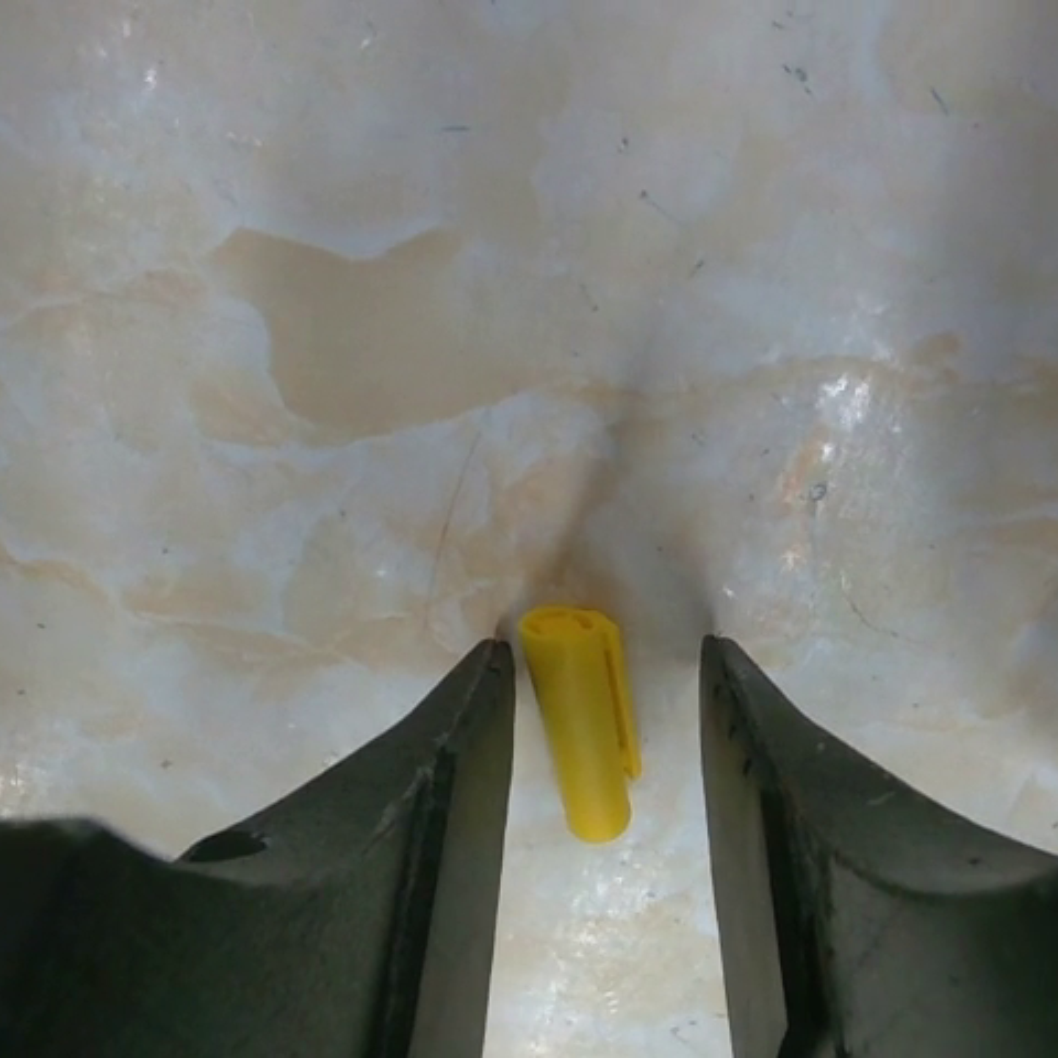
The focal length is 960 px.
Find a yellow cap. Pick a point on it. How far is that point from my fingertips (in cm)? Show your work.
Where the fingertips would meet: pixel (604, 653), depth ≈ 14.9 cm
Yellow cap: pixel (571, 638), depth ≈ 14.4 cm
Ahead = object depth − fingertip depth = 14.4 − 14.9 = -0.5 cm
Right of the fingertips ≈ -0.5 cm
Down from the fingertips ≈ -0.3 cm
Total distance = √(ahead² + right² + down²) = √((-0.5)² + (-0.5)² + (-0.3)²) = 0.8 cm
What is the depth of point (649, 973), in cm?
18.5
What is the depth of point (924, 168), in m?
0.12
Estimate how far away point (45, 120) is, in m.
0.12
